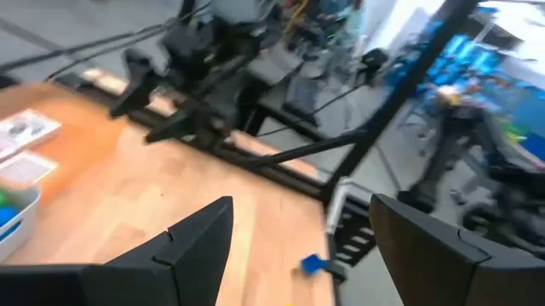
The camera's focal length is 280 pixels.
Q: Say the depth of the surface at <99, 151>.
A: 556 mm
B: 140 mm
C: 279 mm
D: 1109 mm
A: A
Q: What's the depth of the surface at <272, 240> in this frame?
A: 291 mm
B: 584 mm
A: B
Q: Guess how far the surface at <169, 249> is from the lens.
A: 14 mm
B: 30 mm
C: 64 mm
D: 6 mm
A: C
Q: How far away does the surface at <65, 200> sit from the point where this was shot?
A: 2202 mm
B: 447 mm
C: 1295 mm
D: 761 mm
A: B
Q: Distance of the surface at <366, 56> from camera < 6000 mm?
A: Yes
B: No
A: A
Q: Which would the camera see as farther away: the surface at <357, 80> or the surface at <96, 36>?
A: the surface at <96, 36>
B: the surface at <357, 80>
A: B
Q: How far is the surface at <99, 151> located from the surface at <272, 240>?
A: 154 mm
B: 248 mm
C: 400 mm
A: C
